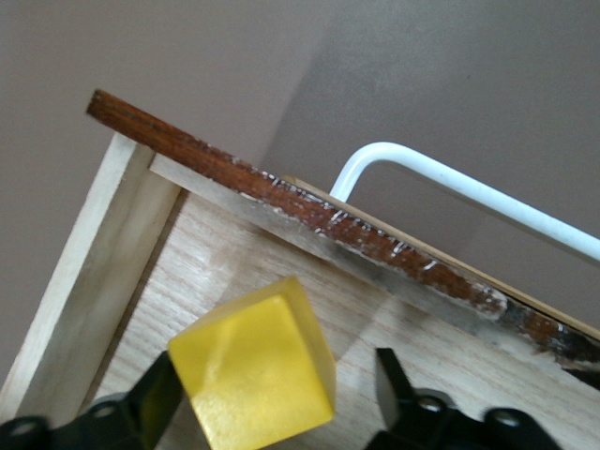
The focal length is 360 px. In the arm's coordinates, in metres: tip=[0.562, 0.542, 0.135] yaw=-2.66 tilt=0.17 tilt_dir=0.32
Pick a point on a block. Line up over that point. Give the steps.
Block: pixel (254, 366)
Spot straight below the gripper: (278, 358)
Error right in the image: about 0.001 m
Error up in the image: about 0.014 m (measured parallel to the ground, though from here the point appears below the landing spot)
Image right, in the arm's axes = (cos(yaw), sin(yaw)) = (cos(-2.66), sin(-2.66)) = (-0.886, -0.463)
Image up, in the arm's axes = (-sin(yaw), cos(yaw)) = (0.463, -0.886)
Move = error right * image right + error up * image up = 0.001 * (-0.886, -0.463) + 0.014 * (0.463, -0.886) = (0.006, -0.013) m
New position = tip + move = (0.562, 0.542) + (0.006, -0.013) = (0.568, 0.529) m
Length of the move = sqrt(0.006^2 + (-0.013)^2) = 0.014 m
Lined up before the move (within 0.02 m)? 0.014 < 0.02, so yes
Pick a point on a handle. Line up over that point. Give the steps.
Handle: pixel (441, 173)
Spot straight below the gripper: (278, 358)
Error right in the image: about 0.067 m
Error up in the image: about 0.081 m
Image right, in the arm's axes = (cos(yaw), sin(yaw)) = (cos(-2.66), sin(-2.66)) = (-0.886, -0.463)
Image up, in the arm's axes = (-sin(yaw), cos(yaw)) = (0.463, -0.886)
Move = error right * image right + error up * image up = 0.067 * (-0.886, -0.463) + 0.081 * (0.463, -0.886) = (-0.022, -0.103) m
New position = tip + move = (0.562, 0.542) + (-0.022, -0.103) = (0.540, 0.439) m
Length of the move = sqrt((-0.022)^2 + (-0.103)^2) = 0.105 m
Lined up before the move (within 0.02 m)? 0.105 >= 0.02, so no
